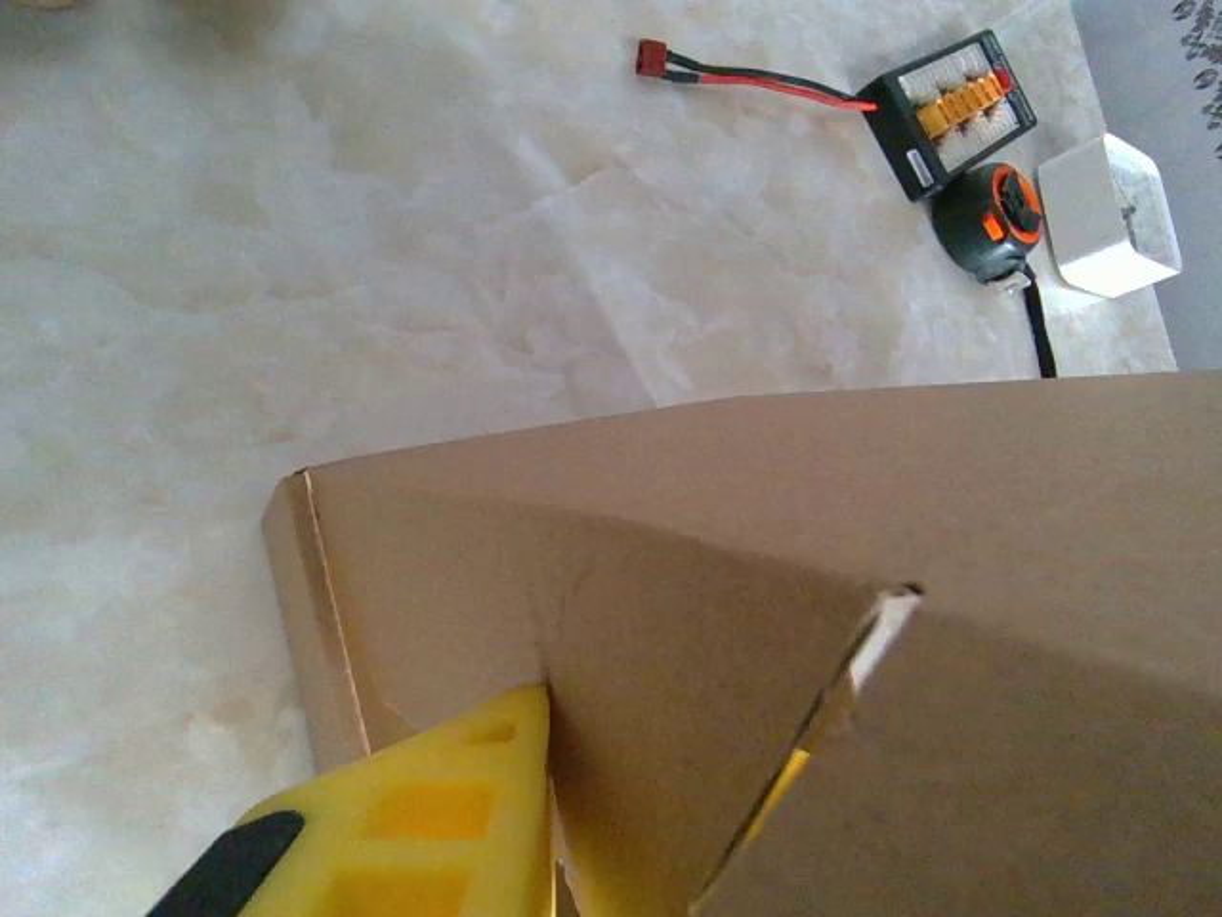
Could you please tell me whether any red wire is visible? Yes, there is a red wire.
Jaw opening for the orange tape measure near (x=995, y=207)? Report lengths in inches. 2.3 inches
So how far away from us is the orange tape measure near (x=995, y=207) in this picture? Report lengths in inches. 15.3 inches
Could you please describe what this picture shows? A yellow gripper finger reaches against a brown cardboard box on a pale marbled surface, with a black board carrying yellow connectors, a black and orange tape measure and a small white container near the far edge.
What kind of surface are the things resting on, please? A pale, marble-patterned surface
